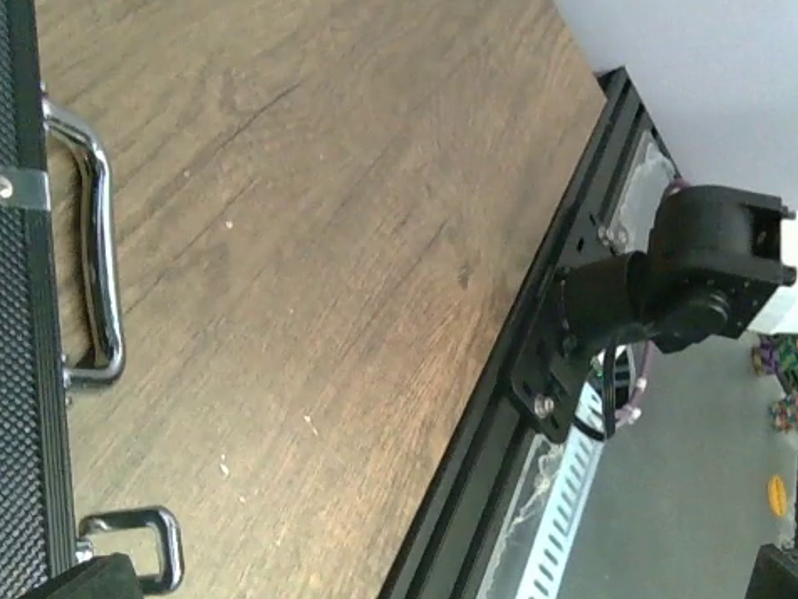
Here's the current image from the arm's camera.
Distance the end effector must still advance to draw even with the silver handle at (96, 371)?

14.2 centimeters

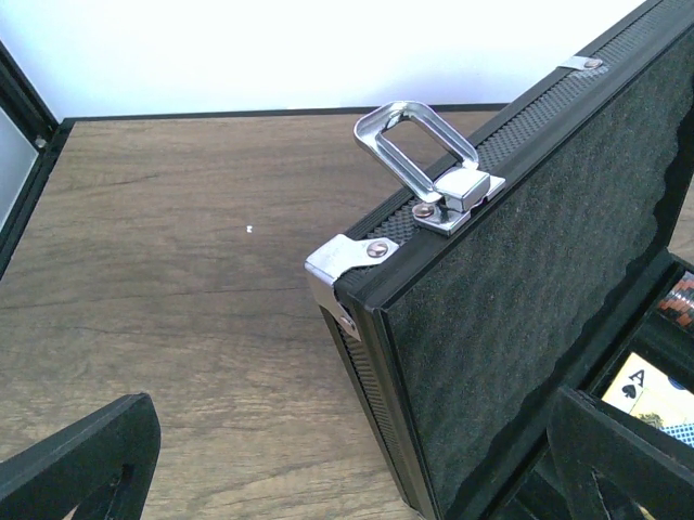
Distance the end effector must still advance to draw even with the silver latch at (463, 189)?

3.8 centimeters

